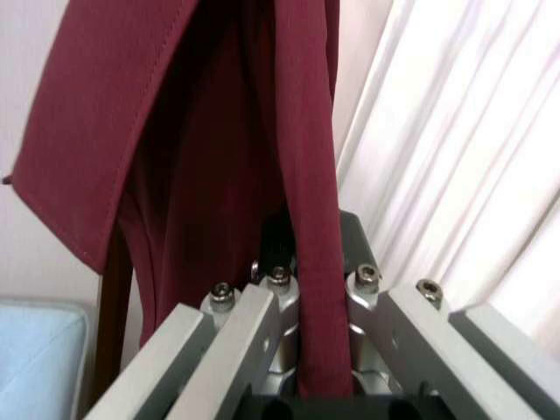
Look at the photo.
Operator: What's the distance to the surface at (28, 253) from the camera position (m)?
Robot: The surface at (28, 253) sits about 0.478 metres away.
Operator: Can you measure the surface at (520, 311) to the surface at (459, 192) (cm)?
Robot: 12.7 centimetres or so.
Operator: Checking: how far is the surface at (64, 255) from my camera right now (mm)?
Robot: Roughly 502 millimetres.
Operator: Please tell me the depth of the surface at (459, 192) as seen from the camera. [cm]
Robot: Roughly 38.3 centimetres from the viewpoint.
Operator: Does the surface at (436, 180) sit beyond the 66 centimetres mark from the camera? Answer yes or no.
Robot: No.
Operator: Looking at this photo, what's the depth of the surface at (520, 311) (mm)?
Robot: That's 339 millimetres.
